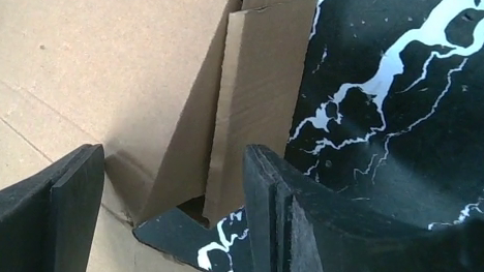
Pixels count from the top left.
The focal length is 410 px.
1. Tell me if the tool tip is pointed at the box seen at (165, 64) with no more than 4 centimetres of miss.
yes
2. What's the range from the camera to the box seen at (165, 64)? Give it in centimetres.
14.2 centimetres
